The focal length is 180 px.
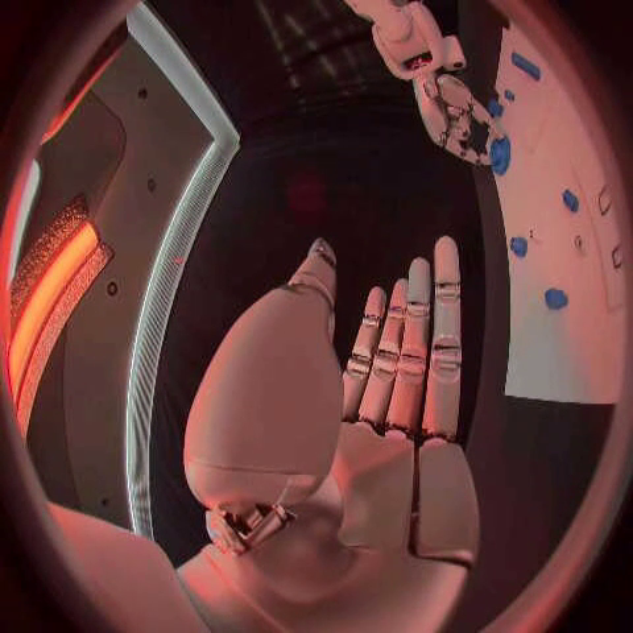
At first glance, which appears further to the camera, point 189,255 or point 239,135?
point 239,135

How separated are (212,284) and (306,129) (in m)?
1.07

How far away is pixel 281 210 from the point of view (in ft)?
2.79

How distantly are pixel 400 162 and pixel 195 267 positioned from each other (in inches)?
50.46

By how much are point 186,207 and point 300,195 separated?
101.1 cm

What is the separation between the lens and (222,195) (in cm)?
117.3

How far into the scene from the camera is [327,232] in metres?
0.71

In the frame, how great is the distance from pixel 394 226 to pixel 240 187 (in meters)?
1.08

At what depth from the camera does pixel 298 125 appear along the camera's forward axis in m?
1.09

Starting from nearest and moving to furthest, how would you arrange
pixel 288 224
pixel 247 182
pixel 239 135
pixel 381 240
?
pixel 381 240 < pixel 288 224 < pixel 247 182 < pixel 239 135

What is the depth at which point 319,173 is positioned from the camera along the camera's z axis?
0.83m

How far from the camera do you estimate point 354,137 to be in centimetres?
82.5

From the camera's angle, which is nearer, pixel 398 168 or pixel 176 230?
pixel 398 168

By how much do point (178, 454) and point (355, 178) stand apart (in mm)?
1439

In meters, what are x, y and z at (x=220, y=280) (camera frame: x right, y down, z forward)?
(-0.525, -0.155, 0.867)

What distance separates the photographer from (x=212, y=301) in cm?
84.5

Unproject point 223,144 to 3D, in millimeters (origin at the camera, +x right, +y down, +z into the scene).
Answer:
(-961, -1385, 1327)

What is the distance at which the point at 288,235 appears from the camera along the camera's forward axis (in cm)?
78.4

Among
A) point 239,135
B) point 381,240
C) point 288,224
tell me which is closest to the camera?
point 381,240

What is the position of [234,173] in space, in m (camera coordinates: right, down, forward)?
(-0.717, -0.964, 1.227)

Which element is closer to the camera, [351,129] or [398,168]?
[398,168]

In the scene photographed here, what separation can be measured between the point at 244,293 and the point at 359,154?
2.631 feet

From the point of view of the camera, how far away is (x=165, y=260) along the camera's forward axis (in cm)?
97.4
